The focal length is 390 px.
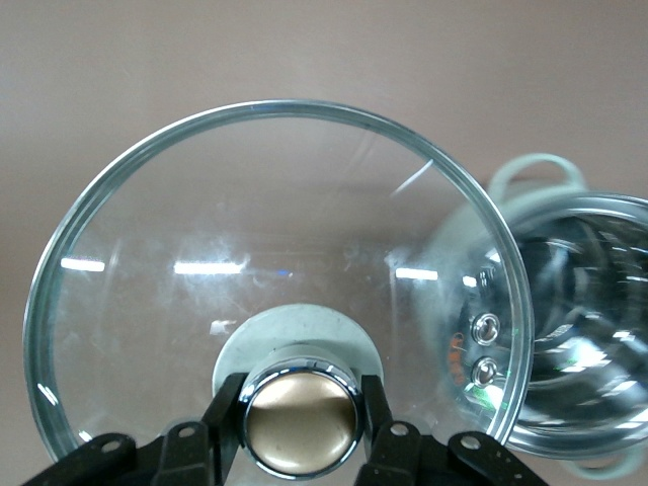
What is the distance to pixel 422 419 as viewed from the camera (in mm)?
224

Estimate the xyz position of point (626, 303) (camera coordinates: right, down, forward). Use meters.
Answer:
(0.264, 0.049, 0.343)

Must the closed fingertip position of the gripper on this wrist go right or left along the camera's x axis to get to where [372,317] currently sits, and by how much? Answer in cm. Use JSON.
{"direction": "right", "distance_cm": 3.5}

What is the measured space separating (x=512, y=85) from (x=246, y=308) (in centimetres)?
37.1

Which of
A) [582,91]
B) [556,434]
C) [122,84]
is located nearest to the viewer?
[556,434]

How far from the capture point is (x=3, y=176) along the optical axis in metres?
0.488

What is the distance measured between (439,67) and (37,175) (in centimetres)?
49.5

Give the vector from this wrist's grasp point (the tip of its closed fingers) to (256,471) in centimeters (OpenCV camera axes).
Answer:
(-2.7, 5.5, 3.9)

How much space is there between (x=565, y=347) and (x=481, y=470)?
334 mm

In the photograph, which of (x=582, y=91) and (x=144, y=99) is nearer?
(x=582, y=91)

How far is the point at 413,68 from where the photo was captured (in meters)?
0.416

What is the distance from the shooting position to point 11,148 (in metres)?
0.479

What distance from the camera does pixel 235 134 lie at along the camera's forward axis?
0.383 meters

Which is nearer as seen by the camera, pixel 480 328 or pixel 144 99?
pixel 480 328

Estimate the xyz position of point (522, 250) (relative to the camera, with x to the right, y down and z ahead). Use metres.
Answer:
(0.175, 0.003, 0.349)

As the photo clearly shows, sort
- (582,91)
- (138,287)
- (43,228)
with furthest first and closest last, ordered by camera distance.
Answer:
(43,228) > (582,91) > (138,287)

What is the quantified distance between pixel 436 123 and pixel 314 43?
0.158 metres

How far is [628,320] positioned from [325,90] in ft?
1.210

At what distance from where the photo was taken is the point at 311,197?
39.7 cm

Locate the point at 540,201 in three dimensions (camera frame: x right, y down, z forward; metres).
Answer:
(0.166, -0.036, 0.305)

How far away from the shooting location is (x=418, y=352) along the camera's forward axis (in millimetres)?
224

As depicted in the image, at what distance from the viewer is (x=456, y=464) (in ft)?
0.337

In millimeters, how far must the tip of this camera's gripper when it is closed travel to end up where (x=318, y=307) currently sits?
38

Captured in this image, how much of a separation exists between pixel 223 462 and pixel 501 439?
0.147 meters

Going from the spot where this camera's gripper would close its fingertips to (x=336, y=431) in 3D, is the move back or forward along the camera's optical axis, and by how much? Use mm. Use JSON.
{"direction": "back", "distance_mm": 26}

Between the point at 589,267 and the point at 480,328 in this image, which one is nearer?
the point at 480,328

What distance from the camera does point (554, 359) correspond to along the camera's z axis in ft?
1.208
